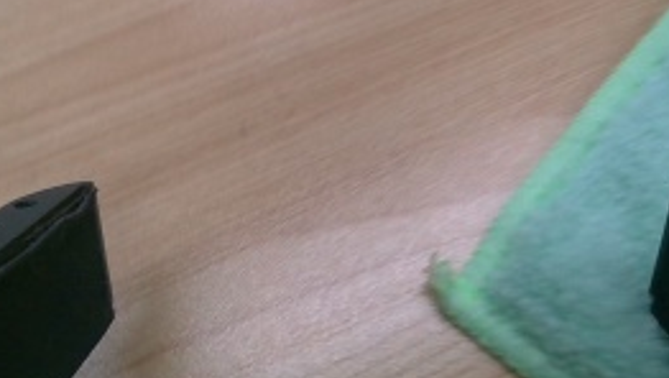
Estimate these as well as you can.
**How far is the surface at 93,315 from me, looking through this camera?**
~8.1 cm.

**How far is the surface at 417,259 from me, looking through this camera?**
~10.7 cm.

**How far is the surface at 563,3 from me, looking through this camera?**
~13.5 cm.

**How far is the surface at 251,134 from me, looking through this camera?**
~12.0 cm.

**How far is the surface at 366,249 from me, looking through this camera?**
~10.8 cm.

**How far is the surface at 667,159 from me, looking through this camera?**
~11.6 cm.

